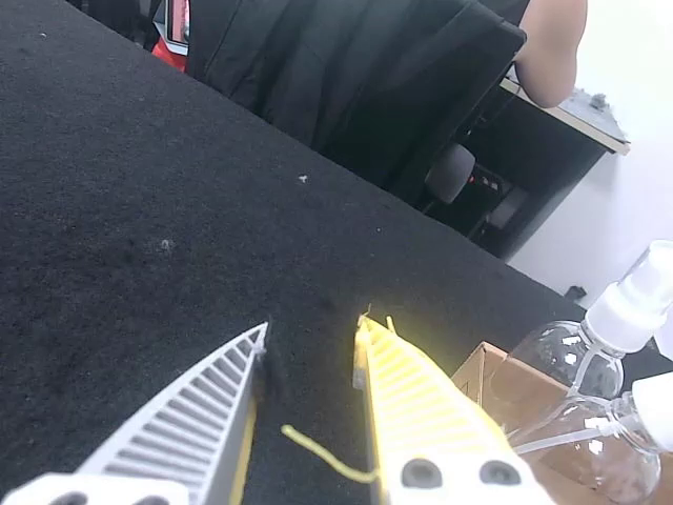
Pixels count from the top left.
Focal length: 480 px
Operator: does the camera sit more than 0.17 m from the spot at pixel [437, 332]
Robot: yes
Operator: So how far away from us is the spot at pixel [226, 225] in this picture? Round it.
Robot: 0.31 m
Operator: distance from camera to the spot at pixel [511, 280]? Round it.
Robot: 0.41 m
